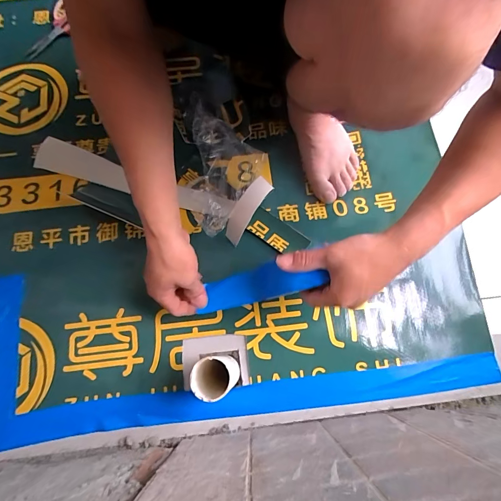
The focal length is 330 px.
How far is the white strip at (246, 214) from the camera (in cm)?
51.3
